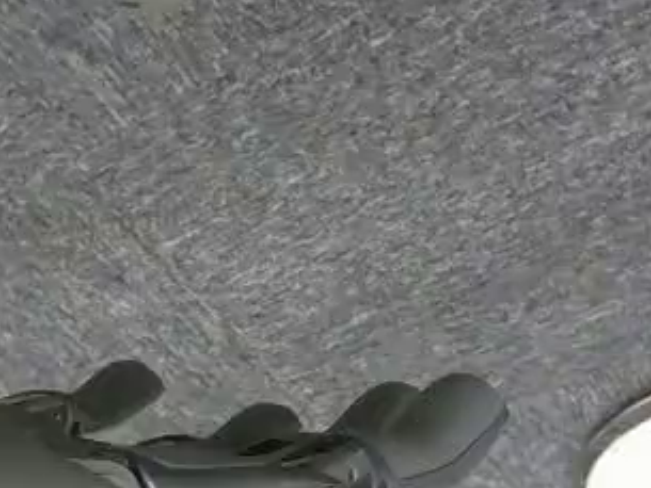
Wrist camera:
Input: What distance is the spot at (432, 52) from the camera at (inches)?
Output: 28
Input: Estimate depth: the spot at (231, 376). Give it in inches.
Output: 37
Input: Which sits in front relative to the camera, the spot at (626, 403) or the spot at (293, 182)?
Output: spot at (293, 182)
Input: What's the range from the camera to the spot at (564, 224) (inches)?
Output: 32
